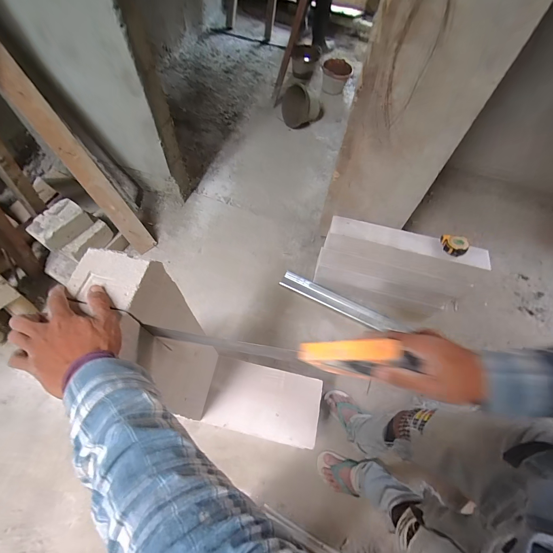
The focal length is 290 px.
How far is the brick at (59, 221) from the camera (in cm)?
120.6
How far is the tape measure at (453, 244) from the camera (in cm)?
106.3
